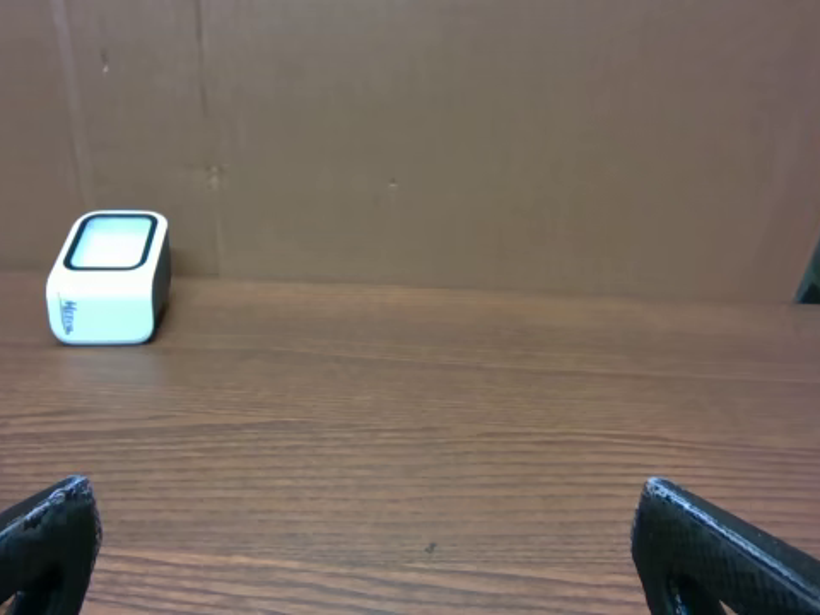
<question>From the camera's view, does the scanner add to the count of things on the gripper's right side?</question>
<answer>no</answer>
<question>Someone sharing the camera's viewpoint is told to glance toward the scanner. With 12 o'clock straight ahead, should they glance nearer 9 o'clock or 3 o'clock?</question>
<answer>9 o'clock</answer>
